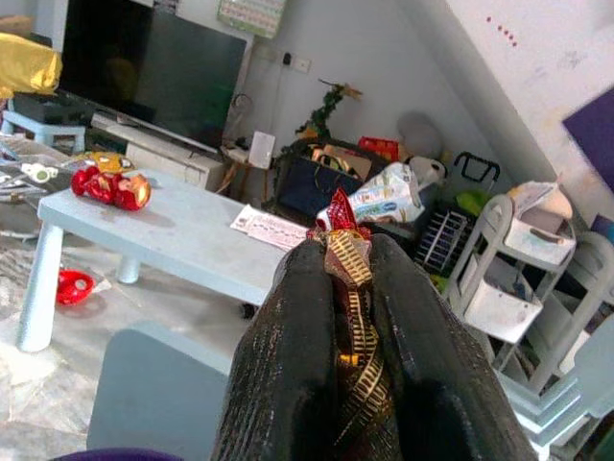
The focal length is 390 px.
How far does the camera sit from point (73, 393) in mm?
1011

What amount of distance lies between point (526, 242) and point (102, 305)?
58.67 inches

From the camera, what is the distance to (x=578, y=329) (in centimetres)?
137.7

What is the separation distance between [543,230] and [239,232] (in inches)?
41.47

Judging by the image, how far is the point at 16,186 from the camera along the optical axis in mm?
1581

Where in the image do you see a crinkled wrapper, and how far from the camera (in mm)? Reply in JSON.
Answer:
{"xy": [347, 251], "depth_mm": 79}

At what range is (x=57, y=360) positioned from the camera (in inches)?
42.35

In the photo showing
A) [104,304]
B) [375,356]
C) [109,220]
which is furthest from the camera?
[104,304]

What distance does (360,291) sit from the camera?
0.073 m

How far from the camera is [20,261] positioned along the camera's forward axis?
1.364 m

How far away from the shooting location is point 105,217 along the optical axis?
101.6 centimetres

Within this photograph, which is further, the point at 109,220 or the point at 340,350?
the point at 109,220

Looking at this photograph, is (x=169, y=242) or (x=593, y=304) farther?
(x=593, y=304)

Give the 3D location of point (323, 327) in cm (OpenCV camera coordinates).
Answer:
(0.3, 1.6, 6.3)

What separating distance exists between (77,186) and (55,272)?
0.761 feet

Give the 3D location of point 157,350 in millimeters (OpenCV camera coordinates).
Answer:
(-169, 141, 444)

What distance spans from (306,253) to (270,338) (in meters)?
0.022

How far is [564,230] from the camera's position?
1.410 metres
